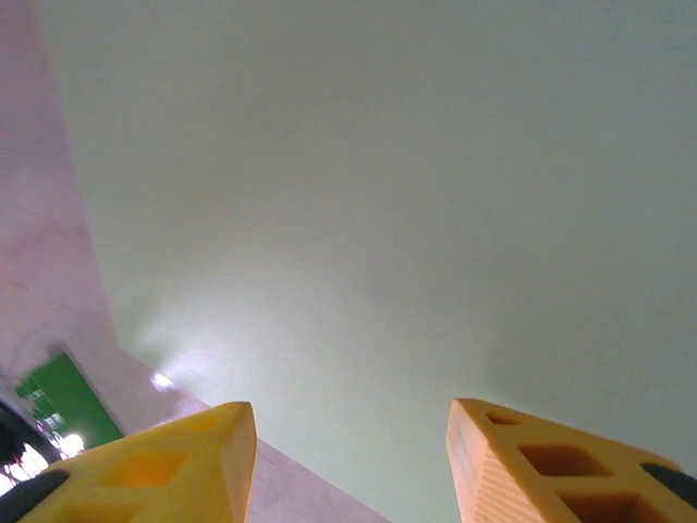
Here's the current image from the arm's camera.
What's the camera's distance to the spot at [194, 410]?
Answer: It's roughly 18.7 centimeters from the lens.
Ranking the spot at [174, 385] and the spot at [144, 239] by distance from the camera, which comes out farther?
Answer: The spot at [174, 385] is farther.
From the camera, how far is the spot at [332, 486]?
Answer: Its depth is about 15.3 centimeters.
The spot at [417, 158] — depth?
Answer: That's 8.5 centimeters.
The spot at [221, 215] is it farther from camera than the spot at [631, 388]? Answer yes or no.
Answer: Yes
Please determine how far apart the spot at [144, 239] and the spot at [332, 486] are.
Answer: roughly 11.1 centimeters
